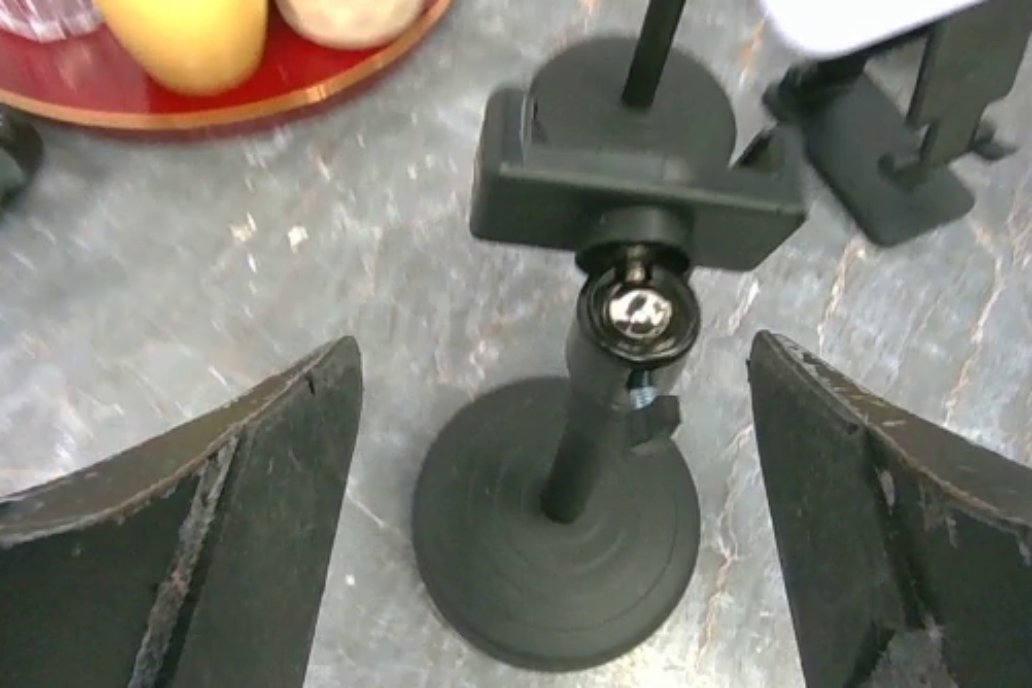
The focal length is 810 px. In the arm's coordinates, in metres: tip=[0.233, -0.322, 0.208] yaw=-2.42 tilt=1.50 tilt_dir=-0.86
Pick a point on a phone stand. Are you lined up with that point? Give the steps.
Phone stand: pixel (557, 511)
Spot straight below the gripper: (511, 587)
Error right in the image ~ 0.015 m
Error up in the image ~ 0.023 m
Image right, in the arm's axes = (cos(yaw), sin(yaw)) = (cos(-2.42), sin(-2.42)) = (-0.751, -0.661)
Image up, in the arm's axes = (-sin(yaw), cos(yaw)) = (0.661, -0.751)
Move = error right * image right + error up * image up = 0.015 * (-0.751, -0.661) + 0.023 * (0.661, -0.751) = (0.004, -0.027) m
Target = tip + move = (0.233, -0.322) + (0.004, -0.027) = (0.237, -0.349) m
Length of the move = sqrt(0.004**2 + (-0.027)**2) = 0.027 m
Lined up (within 0.02 m)? 0.027 >= 0.02, so no
